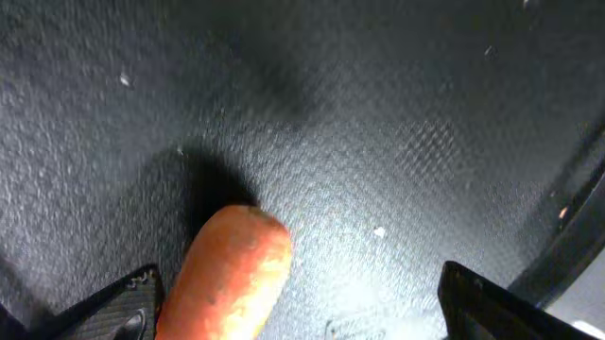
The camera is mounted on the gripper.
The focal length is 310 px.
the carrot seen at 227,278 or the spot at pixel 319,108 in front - the carrot seen at 227,278
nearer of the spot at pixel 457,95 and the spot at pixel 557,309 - the spot at pixel 457,95
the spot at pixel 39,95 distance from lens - 79 mm
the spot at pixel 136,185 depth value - 97 mm
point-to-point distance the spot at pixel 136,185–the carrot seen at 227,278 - 42 mm
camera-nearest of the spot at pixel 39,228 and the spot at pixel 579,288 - the spot at pixel 39,228
